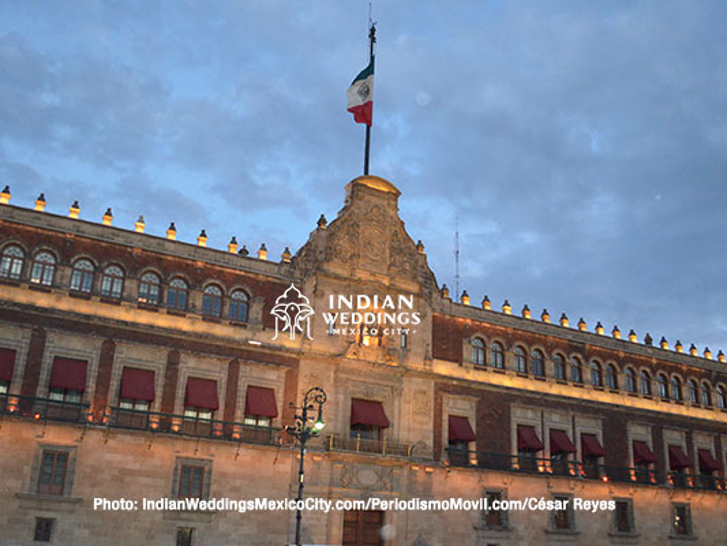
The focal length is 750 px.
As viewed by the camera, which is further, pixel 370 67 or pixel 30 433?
pixel 370 67

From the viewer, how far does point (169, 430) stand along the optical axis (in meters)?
34.4

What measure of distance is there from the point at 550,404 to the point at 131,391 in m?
24.9

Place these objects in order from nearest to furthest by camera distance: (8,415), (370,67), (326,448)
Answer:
(8,415)
(326,448)
(370,67)

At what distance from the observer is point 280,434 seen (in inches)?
1440

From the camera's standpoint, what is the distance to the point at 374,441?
38384 millimetres

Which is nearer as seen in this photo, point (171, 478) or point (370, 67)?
point (171, 478)

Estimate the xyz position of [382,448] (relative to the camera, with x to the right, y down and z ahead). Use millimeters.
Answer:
(971, 8927, 38451)

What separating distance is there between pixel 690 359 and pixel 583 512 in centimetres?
1609

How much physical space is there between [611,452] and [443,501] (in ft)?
43.6

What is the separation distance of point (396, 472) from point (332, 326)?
26.9 feet

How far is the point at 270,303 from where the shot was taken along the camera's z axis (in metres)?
38.8

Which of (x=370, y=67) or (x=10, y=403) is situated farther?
(x=370, y=67)

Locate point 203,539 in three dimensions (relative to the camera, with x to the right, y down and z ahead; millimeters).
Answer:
(-7137, 11925, 33668)

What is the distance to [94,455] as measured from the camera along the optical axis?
32.5 m

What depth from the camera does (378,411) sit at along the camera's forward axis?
39105 mm

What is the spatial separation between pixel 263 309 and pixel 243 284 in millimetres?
1632

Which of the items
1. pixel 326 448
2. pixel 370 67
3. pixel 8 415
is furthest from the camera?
pixel 370 67

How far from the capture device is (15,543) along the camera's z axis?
30227 millimetres

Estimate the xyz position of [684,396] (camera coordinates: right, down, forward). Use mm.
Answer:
(22132, 8526, 52389)

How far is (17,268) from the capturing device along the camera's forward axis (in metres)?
33.8

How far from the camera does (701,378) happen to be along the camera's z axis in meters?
53.8

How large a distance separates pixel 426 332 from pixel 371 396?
5.32 m
